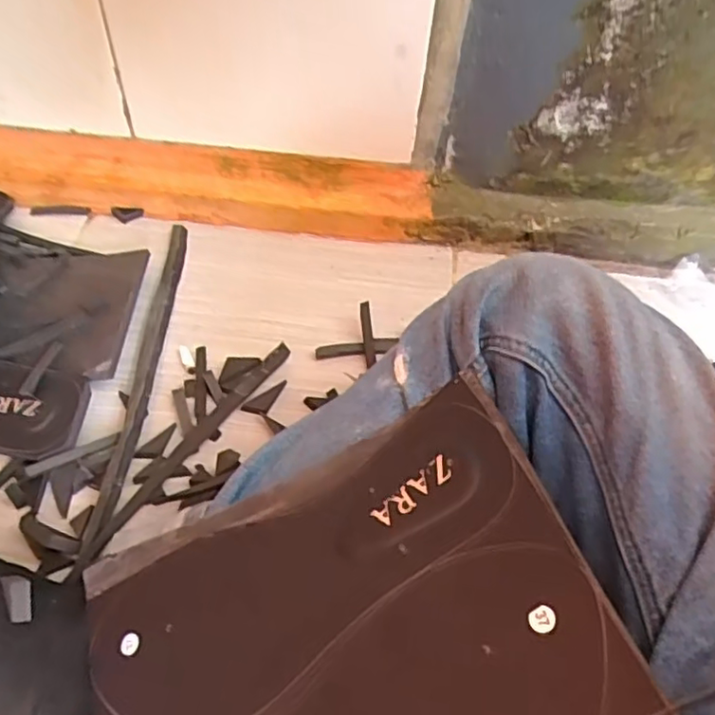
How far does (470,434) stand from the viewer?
0.307 m

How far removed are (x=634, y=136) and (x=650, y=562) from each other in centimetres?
46.9

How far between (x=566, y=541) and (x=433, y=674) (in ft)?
0.256

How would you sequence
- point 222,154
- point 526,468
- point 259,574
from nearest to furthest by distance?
point 526,468
point 259,574
point 222,154

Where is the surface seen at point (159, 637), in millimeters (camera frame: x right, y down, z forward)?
(-104, 148, 334)

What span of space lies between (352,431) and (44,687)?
22.2 cm

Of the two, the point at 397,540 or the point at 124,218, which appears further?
the point at 124,218

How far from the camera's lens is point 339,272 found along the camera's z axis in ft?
2.174

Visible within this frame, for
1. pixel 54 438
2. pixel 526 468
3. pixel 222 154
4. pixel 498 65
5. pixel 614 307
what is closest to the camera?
pixel 526 468

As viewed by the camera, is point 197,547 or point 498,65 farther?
point 498,65

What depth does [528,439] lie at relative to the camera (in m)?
0.391

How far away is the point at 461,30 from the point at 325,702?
0.555 m

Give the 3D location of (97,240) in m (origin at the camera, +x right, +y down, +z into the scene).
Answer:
(-0.270, -0.121, 0.655)

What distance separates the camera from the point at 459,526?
288 mm

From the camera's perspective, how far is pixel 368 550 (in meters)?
0.306

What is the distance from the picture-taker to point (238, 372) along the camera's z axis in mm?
563

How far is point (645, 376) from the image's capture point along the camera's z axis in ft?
1.207

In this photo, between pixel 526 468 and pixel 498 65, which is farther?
pixel 498 65

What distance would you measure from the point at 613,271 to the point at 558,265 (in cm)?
34.4

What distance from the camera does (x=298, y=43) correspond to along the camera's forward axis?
2.753ft

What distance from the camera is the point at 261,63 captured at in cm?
90.4

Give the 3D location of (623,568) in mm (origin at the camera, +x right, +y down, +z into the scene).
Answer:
(146, 116, 348)

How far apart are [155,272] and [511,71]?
1.327 feet
